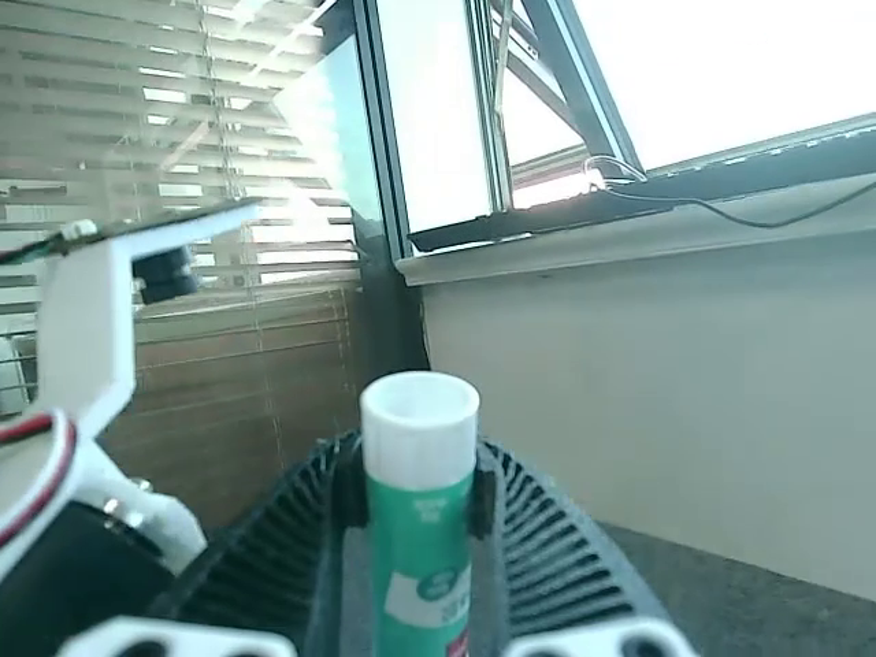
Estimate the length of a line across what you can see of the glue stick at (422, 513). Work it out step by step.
True size ≈ 1.9 cm
Endpoints: (368, 513), (468, 513)
Apparent size = 468 - 368 = 100 px
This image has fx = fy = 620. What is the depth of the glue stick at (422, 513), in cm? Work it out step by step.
Depth = focal length × true size / apparent size = 620 × 1.9 / 100 = 11.8 cm
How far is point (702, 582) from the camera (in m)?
0.445
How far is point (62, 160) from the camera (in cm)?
50.4
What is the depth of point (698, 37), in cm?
67.0
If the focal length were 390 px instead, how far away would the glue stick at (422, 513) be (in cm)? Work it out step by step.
Depth = focal length × true size / apparent size = 390 × 1.9 / 100 = 7.4 cm
